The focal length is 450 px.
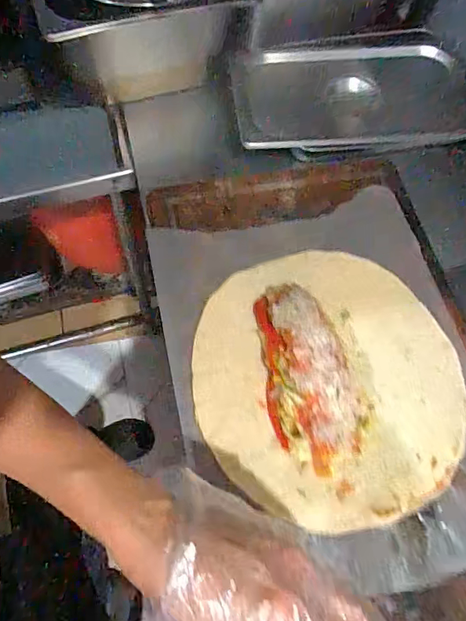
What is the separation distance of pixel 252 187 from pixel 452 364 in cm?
27.7

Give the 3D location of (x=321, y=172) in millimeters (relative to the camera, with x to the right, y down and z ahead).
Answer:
(107, -171, 554)

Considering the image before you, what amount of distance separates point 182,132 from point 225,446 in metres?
0.46

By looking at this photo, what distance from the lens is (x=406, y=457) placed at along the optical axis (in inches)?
17.48

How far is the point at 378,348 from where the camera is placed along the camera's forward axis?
479 millimetres

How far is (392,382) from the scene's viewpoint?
1.537 feet

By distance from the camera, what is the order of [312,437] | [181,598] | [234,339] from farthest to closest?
[234,339] > [312,437] > [181,598]

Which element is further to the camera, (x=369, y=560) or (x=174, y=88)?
(x=174, y=88)

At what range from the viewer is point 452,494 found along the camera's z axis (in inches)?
17.29

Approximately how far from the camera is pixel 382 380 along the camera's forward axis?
18.45 inches

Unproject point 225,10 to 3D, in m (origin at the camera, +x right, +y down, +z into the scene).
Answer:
(-0.009, -0.355, 0.503)

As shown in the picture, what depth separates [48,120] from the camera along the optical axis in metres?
0.59

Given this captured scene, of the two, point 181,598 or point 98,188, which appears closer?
point 181,598

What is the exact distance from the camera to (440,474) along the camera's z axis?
0.44m

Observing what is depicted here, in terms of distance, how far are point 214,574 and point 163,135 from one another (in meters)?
0.58

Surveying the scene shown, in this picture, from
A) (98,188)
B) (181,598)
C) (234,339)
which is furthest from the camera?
(98,188)

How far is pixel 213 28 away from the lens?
1.714 feet

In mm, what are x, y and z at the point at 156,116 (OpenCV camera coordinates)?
(-114, -291, 638)

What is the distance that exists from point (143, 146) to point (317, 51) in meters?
0.28

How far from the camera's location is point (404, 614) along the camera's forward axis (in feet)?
1.32

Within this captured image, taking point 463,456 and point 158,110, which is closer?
point 463,456

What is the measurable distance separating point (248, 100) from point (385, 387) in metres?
0.44

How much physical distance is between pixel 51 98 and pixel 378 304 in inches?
19.35
